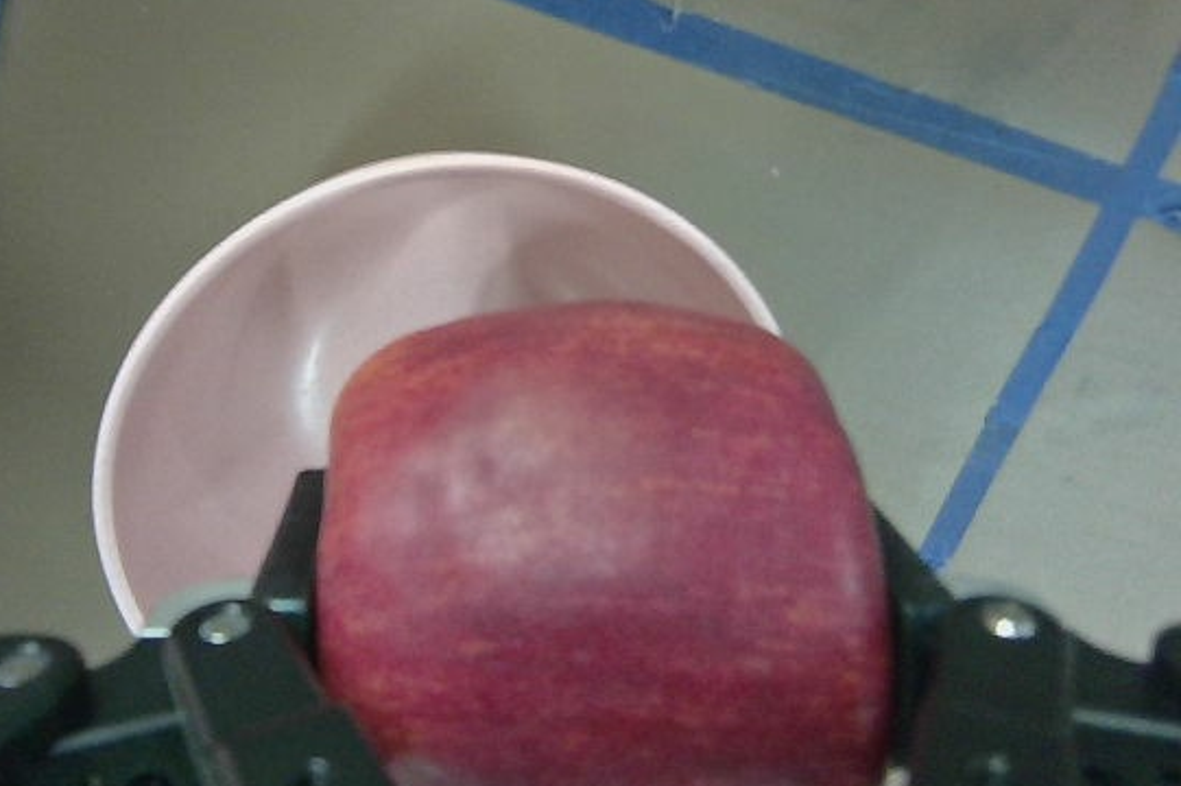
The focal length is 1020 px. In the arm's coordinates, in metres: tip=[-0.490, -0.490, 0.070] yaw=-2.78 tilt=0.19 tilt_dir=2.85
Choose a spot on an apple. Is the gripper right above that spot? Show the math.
Apple: pixel (601, 581)
Where the gripper would land: (573, 521)
Gap right in the image ≈ -0.006 m (measured in the arm's xy plane; from this camera angle, the point appears right of the landing spot)
Gap up in the image ≈ 0.020 m (measured in the arm's xy plane; from this camera angle, the point appears below the landing spot)
Image right, in the arm's axes = (cos(yaw), sin(yaw)) = (cos(-2.78), sin(-2.78)) = (-0.935, -0.354)
Image up, in the arm's axes = (-sin(yaw), cos(yaw)) = (0.354, -0.935)
Move = gap right × image right + gap up × image up = -0.006 × (-0.935, -0.354) + 0.020 × (0.354, -0.935) = (0.013, -0.017) m
Goal = tip + move = (-0.490, -0.490) + (0.013, -0.017) = (-0.477, -0.507) m
Distance to move = √(0.013² + (-0.017)²) = 0.021 m
Lined up (within 0.02 m)? 0.021 ≥ 0.02, so no
